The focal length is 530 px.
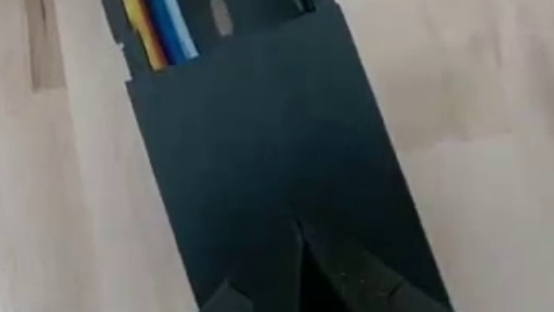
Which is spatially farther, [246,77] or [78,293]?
[78,293]

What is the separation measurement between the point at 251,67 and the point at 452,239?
82mm

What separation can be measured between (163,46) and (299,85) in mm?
31

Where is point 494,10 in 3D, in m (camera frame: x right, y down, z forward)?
(0.065, -0.043, 0.159)

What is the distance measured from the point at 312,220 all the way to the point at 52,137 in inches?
3.87

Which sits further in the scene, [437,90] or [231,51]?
[437,90]

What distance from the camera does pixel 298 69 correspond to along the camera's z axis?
11.2 cm

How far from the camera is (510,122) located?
155 millimetres

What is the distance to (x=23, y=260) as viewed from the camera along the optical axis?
16.1 centimetres

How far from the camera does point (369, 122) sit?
111 mm

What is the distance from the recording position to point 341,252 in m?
0.086

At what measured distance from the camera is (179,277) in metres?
0.157

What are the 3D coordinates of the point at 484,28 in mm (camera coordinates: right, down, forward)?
(62, -38, 158)

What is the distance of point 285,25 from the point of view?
114 mm

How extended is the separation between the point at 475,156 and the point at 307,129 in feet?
0.224

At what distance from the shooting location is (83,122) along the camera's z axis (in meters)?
0.164

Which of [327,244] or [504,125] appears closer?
[327,244]

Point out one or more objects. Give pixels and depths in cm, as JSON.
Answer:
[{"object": "flat black strip", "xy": [254, 150], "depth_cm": 10.9}]
